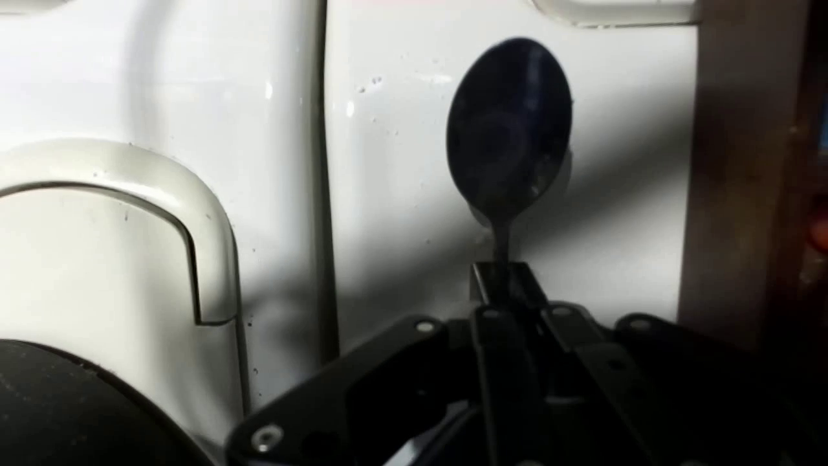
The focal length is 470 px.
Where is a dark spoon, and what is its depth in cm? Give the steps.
Pixel: (510, 129)
Edge pixels: (449, 115), (556, 175)
Size in pixels = √((556 − 449)² + (175 − 115)²) = 123 px
Actual size ≈ 4.0 cm
Distance = focal length × actual size ÷ size in pixels = 470 × 4.0 ÷ 123 = 15.3 cm
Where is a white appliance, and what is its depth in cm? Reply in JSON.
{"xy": [401, 193], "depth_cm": 18.1}
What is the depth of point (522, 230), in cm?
18.5
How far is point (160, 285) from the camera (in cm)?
17.3
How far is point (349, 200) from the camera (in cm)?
18.2
